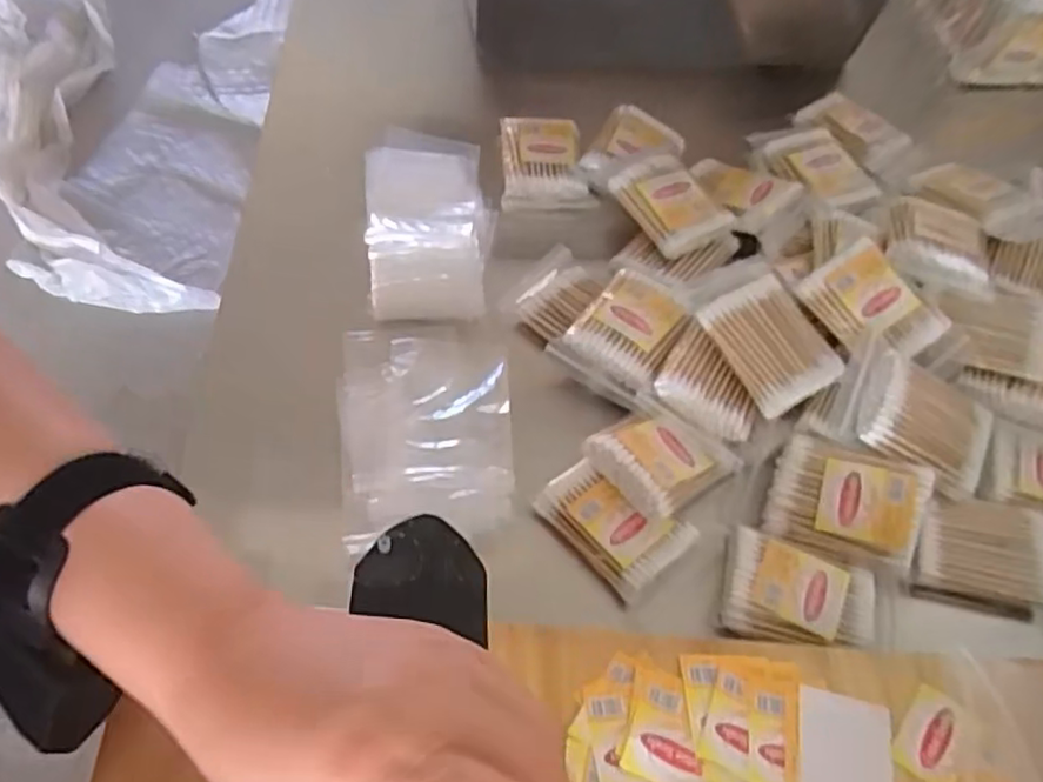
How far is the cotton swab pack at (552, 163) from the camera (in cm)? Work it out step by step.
Edge pixels: (546, 118), (546, 210)
Real size ≈ 6.6 cm
Size in the image = 210 − 118 = 92 px
Focal length ≈ 790 px
Distance = focal length × real size ÷ size in the image = 790 × 6.6 ÷ 92 = 56.7 cm
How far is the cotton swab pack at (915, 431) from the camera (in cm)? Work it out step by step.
Edge pixels: (857, 384), (987, 460)
Real size ≈ 8.2 cm
Size in the image = √((987 − 857)² + (460 − 384)²) = 151 px
Distance = focal length × real size ÷ size in the image = 790 × 8.2 ÷ 151 = 42.9 cm
